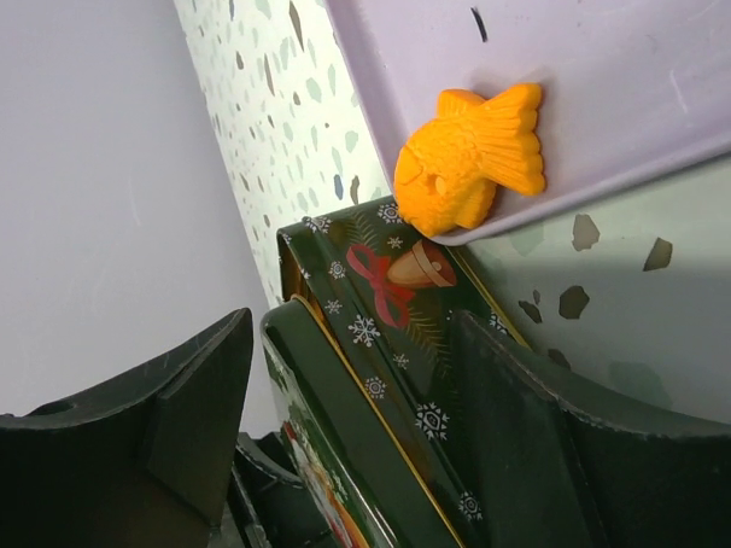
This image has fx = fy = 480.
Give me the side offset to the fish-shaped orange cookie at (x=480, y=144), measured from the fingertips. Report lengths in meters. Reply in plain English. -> The horizontal offset in the image from the tool tip to the fish-shaped orange cookie at (x=480, y=144) is 0.036 meters right.
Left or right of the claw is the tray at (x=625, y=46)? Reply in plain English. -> The tray at (x=625, y=46) is positioned to the gripper's right.
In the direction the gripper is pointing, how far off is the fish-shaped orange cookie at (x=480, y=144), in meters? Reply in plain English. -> The remaining forward travel before the fingers are even with the fish-shaped orange cookie at (x=480, y=144) is 0.028 meters.
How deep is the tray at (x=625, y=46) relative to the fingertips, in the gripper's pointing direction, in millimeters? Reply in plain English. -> Projected onto the approach axis, the distance from the fingertips to the tray at (x=625, y=46) comes to 17 millimeters.
